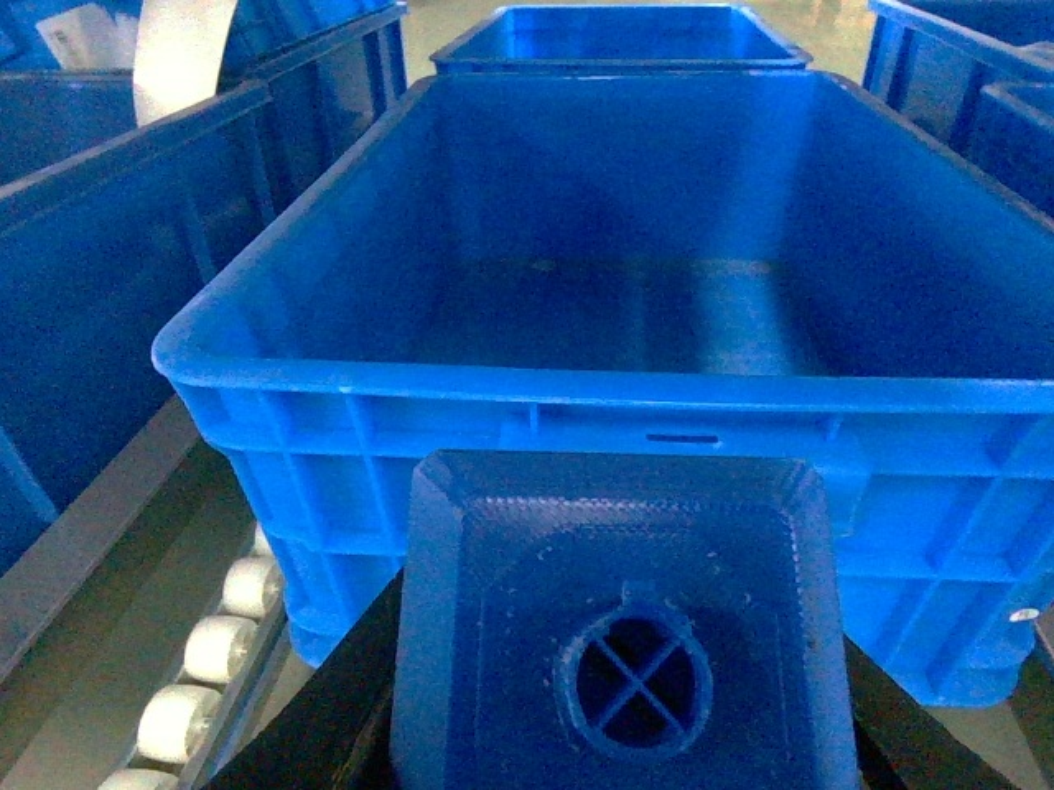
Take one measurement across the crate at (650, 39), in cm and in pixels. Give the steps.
Real size ≈ 32.1 cm
Opposite edges: (455, 39), (786, 39)
Size in pixels = 786 − 455 = 331 px
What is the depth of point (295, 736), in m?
0.061
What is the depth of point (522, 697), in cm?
6.0
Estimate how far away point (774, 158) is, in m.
0.536
